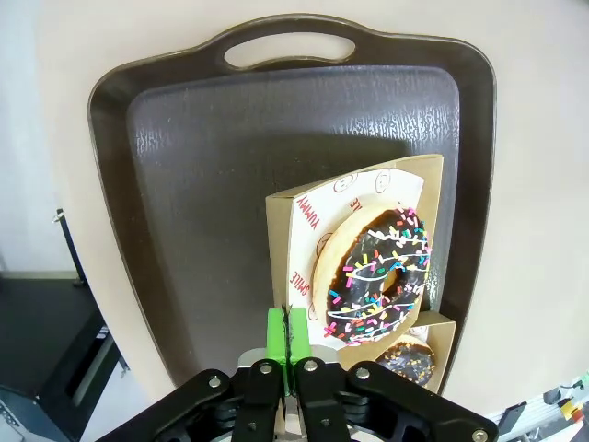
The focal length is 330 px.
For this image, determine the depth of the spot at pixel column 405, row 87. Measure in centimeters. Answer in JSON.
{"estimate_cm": 22}
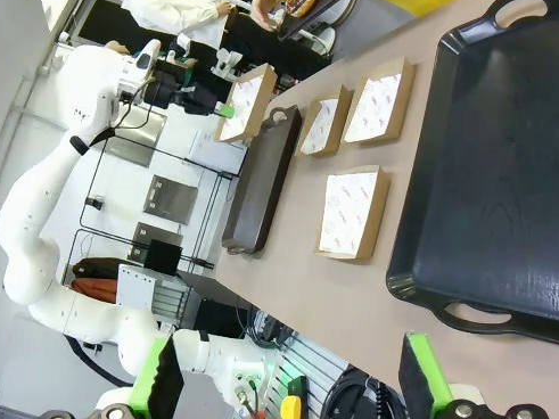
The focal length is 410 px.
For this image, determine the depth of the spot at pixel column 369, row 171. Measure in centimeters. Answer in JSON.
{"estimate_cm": 63}
